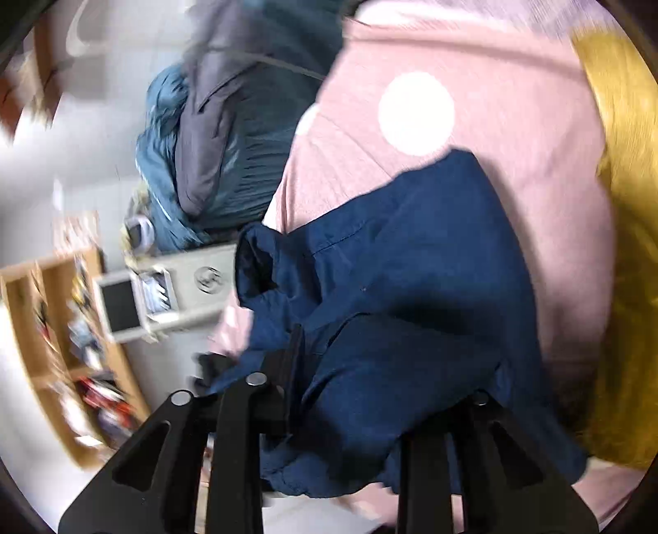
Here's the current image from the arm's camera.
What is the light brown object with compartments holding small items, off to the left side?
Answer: A wooden shelf
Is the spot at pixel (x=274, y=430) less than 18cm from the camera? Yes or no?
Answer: yes
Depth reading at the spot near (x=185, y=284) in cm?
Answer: 119.2cm
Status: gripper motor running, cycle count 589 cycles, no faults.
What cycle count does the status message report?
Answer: The status message reports 589 cycles.
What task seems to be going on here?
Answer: A gripper seems to be picking up or handling a piece of clothing from a pile of fabric.
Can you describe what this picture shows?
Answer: A black two-fingered gripper is at a dark blue cloth lying on pink fabric, with shiny yellow fabric to the right and a cluttered room with wooden shelving to the left.
